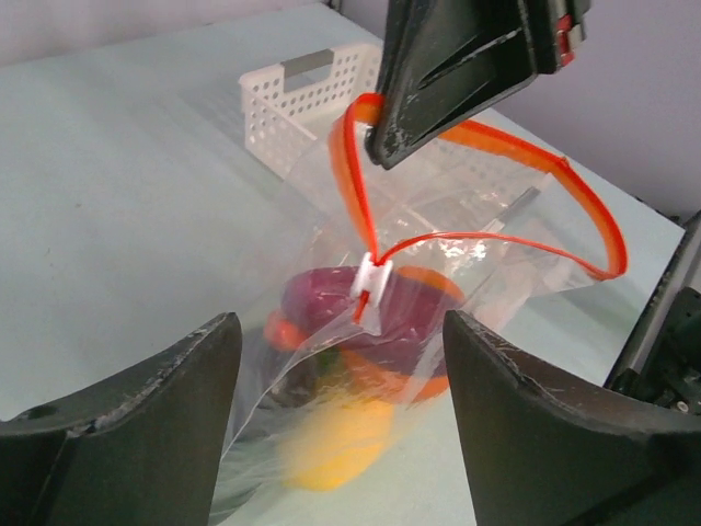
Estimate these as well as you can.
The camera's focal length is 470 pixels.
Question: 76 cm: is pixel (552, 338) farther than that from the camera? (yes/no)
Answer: No.

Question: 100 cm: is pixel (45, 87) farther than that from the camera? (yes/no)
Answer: No.

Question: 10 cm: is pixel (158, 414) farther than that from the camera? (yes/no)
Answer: No.

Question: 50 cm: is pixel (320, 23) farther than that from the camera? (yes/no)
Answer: Yes.

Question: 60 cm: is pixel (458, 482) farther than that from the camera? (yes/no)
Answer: No.

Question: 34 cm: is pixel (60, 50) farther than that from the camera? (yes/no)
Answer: Yes.

